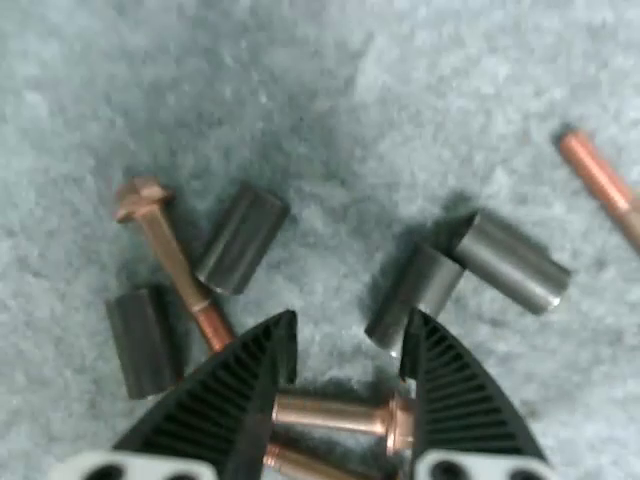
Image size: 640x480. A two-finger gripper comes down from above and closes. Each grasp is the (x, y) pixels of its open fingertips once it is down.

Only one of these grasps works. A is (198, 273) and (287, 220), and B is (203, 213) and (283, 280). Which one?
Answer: B

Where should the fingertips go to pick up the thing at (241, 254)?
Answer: [[192, 159], [299, 321]]

